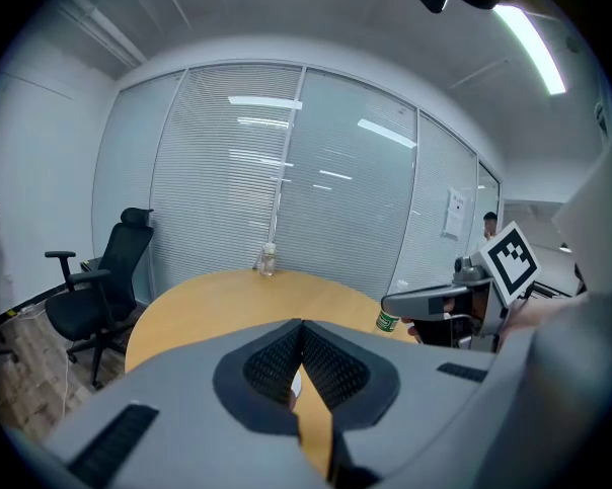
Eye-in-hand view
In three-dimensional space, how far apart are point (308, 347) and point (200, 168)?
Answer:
127.5 cm
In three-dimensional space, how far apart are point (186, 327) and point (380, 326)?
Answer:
57.0 cm
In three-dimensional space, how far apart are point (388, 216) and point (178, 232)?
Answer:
163.9 cm
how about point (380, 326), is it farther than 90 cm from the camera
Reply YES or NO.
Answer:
NO
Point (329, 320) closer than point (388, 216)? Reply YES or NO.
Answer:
YES
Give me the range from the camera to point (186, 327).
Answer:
32.6 cm
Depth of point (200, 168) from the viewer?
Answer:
90.3 cm
